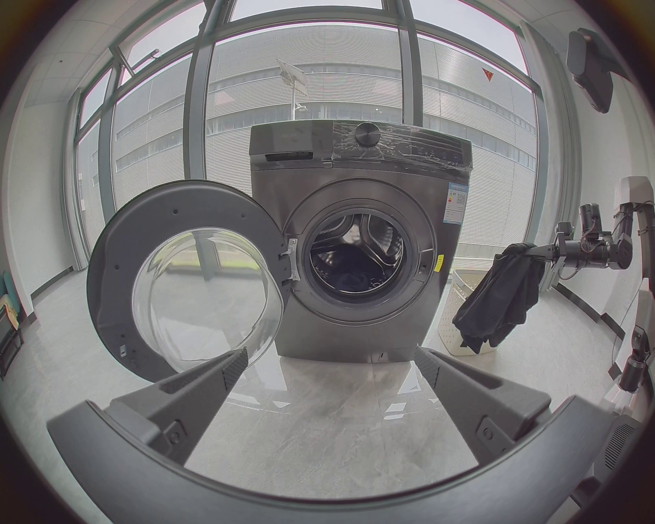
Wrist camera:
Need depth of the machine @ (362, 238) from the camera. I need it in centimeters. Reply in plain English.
Seen from the camera, the machine @ (362, 238) lies at a depth of 75.3 cm.
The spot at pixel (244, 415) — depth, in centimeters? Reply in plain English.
The spot at pixel (244, 415) has a depth from the camera of 44.8 cm.
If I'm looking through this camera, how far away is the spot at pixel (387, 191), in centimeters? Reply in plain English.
Looking through the camera, the spot at pixel (387, 191) is about 41.1 cm away.
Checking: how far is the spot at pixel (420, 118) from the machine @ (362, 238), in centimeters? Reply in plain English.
The spot at pixel (420, 118) and the machine @ (362, 238) sit about 83.8 cm from each other.
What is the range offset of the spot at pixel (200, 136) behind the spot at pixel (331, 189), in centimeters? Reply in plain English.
The depth of the spot at pixel (200, 136) minus the depth of the spot at pixel (331, 189) comes out to 50.4 cm.
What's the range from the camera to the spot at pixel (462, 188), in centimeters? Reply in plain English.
Judging by eye, the spot at pixel (462, 188) is 38.2 cm from the camera.
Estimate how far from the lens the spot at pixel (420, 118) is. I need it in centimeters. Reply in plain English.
The distance between the lens and the spot at pixel (420, 118) is 78.4 cm.
